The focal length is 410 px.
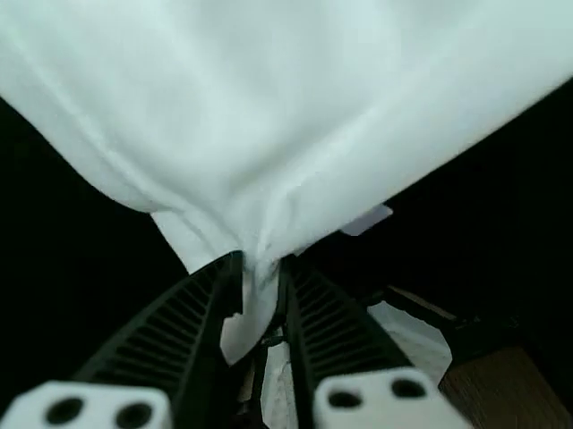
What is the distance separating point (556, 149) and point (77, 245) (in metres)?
0.201

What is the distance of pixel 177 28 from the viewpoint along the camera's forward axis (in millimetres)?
128

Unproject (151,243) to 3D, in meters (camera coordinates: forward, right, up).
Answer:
(0.177, -0.054, -0.015)

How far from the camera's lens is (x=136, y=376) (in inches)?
3.38

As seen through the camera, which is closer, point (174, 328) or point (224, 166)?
point (174, 328)

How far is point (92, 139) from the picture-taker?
14.9cm

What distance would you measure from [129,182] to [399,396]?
0.387 ft

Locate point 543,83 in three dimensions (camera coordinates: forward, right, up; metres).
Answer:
(0.120, 0.079, 0.037)

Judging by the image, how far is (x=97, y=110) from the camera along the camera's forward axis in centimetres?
14.5

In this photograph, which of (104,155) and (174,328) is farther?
(104,155)

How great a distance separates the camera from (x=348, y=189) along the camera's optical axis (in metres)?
0.134

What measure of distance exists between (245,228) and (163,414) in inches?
3.08

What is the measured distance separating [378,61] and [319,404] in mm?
99

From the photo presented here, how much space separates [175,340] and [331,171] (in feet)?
0.232

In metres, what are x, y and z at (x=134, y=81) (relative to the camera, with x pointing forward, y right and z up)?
(0.138, -0.048, 0.043)

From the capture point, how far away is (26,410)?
2.91 inches

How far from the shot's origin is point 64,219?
16.6cm

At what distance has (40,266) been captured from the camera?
0.584 feet

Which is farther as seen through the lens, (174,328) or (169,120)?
(169,120)

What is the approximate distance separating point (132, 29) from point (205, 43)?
23mm

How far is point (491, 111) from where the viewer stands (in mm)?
125
